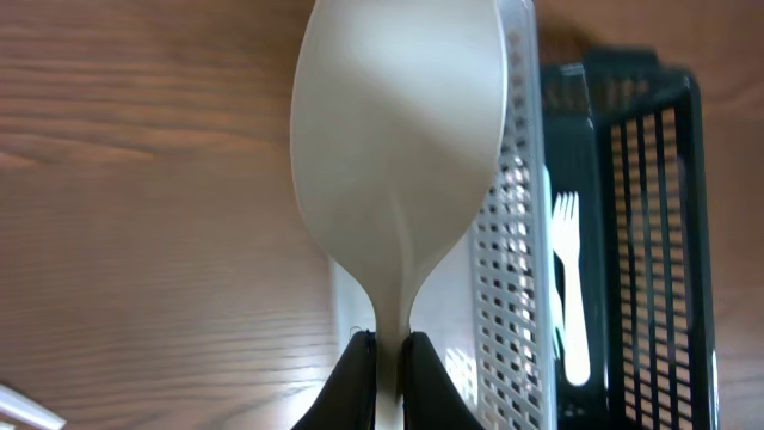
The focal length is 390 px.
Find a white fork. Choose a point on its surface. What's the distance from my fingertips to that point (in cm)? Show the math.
Where the fingertips would meet: pixel (381, 353), depth ≈ 9.5 cm
White fork: pixel (566, 233), depth ≈ 32.9 cm
Ahead = object depth - fingertip depth = 32.9 - 9.5 = 23.4 cm
Right of the fingertips ≈ 15.5 cm
Down from the fingertips ≈ -1.9 cm
Straight-line distance = √(ahead² + right² + down²) = √(23.4² + 15.5² + (-1.9)²) = 28.1 cm
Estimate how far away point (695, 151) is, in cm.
26.1
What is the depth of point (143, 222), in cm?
27.3
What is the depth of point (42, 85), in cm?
26.2
